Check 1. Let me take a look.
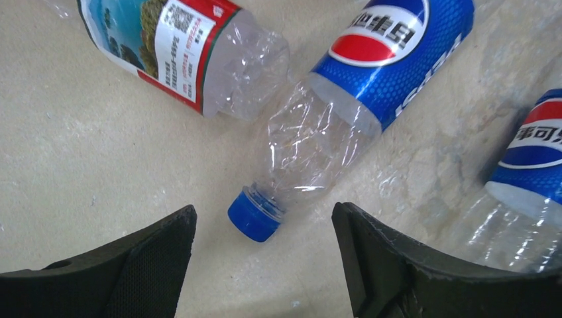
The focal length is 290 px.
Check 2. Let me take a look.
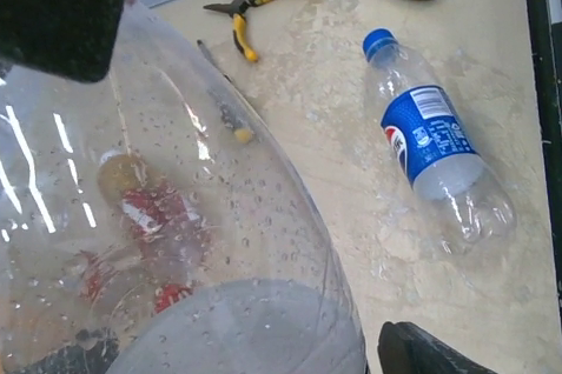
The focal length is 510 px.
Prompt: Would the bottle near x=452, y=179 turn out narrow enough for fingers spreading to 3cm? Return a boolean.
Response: false

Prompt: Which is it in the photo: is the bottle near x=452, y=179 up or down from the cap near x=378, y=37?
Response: down

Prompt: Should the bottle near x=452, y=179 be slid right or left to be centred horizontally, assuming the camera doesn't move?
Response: left

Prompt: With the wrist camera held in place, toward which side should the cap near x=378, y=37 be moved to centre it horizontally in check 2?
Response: left

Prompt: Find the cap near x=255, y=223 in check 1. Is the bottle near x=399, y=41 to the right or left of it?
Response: right

